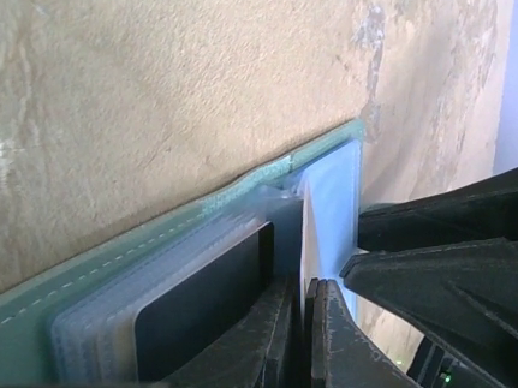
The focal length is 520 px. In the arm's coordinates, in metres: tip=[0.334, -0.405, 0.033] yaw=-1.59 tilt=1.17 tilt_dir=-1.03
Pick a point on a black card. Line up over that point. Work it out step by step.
Black card: pixel (183, 321)
Going straight down, the gripper lands at: (245, 270)
Error right in the image ≈ -0.036 m
Error up in the image ≈ 0.004 m
Image right, in the arm's axes = (cos(yaw), sin(yaw)) = (cos(-1.59), sin(-1.59)) = (-0.019, -1.000)
Image up, in the arm's axes = (-sin(yaw), cos(yaw)) = (1.000, -0.019)
Move = error right × image right + error up × image up = -0.036 × (-0.019, -1.000) + 0.004 × (1.000, -0.019) = (0.005, 0.036) m
New position = tip + move = (0.334, -0.405) + (0.005, 0.036) = (0.339, -0.369) m
Distance to move = √(0.005² + 0.036²) = 0.036 m
Lined up before the move (within 0.02 m)? 0.036 ≥ 0.02, so no
